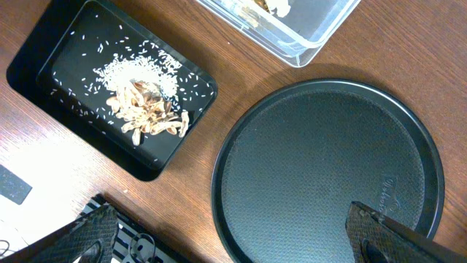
Question: Compute the x-y correction (end-effector frame, no approach) needed to point the gripper at the shallow black rectangular tray at pixel (51, 66).
Answer: left by 296 mm and up by 0 mm

Question: Give me the range from the camera to the shallow black rectangular tray at pixel (51, 66).
Answer: 379 mm

